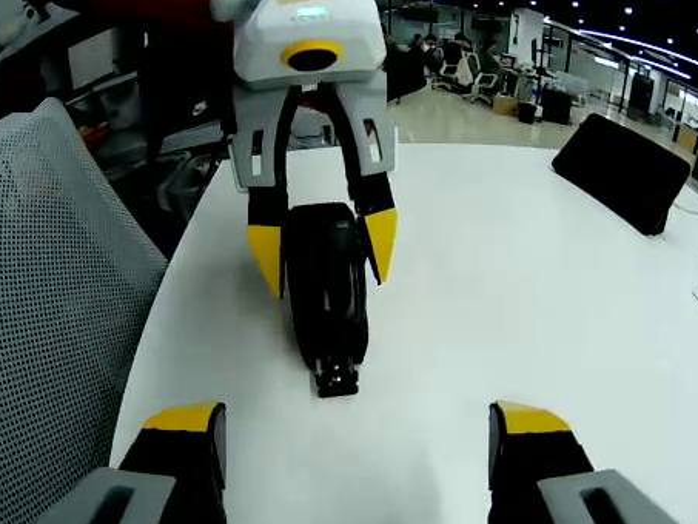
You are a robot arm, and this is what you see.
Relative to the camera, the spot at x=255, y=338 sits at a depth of 221 millimetres.
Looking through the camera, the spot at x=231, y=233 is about 328 millimetres away.
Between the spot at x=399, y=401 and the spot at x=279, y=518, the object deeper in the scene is the spot at x=399, y=401.
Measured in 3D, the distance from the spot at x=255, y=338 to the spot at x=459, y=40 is 6047 millimetres.
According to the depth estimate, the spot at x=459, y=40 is 4455 millimetres from the camera.
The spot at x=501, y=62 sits 3911 millimetres from the camera.
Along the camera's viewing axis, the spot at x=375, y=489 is 140 millimetres out.
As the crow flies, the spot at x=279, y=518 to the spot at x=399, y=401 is 98 millimetres.
